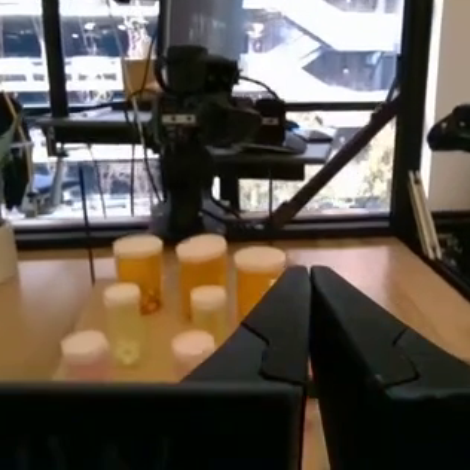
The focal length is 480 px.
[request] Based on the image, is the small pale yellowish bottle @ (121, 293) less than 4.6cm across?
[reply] yes
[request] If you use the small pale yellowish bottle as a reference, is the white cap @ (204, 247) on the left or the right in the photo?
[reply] right
